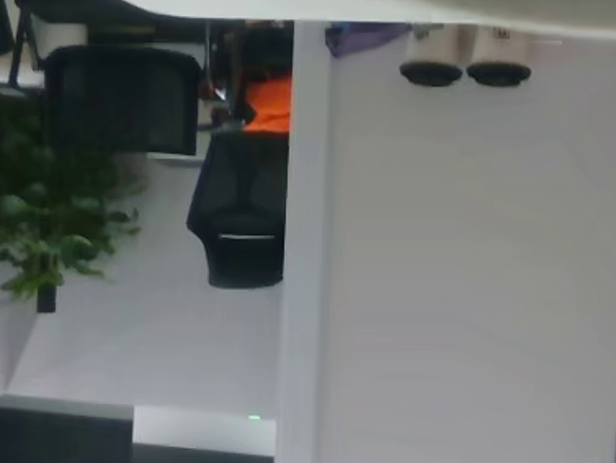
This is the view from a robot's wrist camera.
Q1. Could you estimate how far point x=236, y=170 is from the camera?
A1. 3.66 m

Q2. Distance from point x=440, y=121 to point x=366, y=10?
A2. 0.99 m

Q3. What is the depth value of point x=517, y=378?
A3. 1.55 m

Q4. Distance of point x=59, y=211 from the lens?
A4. 5.59 m

